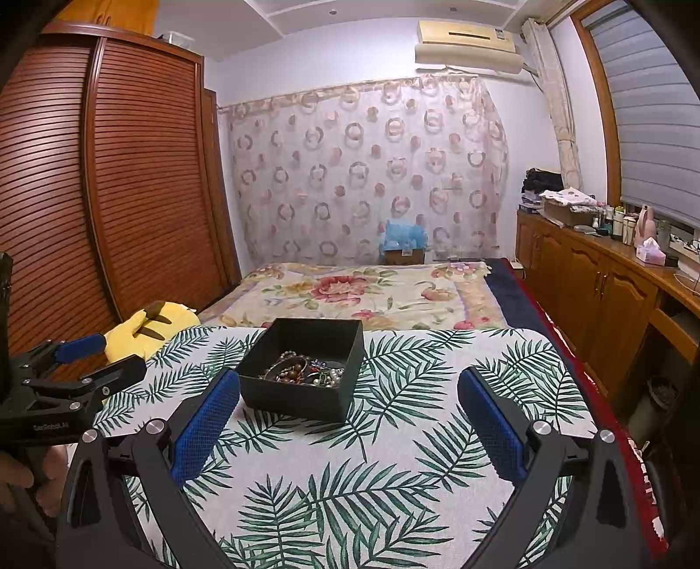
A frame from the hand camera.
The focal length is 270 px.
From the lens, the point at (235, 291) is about 1318 mm away.
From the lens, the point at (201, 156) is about 1137 mm away.
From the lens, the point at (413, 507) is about 170 mm away.
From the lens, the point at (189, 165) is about 1063 mm away.
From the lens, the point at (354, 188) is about 2043 mm away.
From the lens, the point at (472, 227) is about 1964 mm away.
